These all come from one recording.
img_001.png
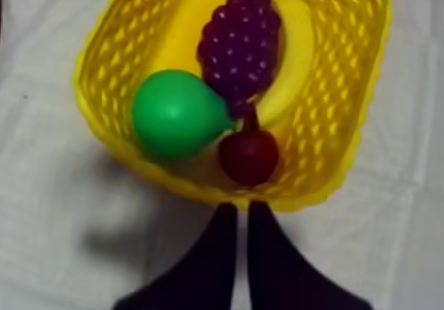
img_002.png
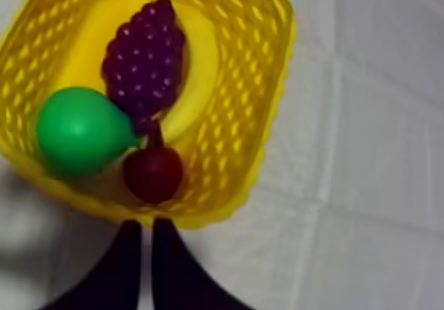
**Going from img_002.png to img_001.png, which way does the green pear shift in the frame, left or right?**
Right.

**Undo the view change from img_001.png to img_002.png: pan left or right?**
Left.

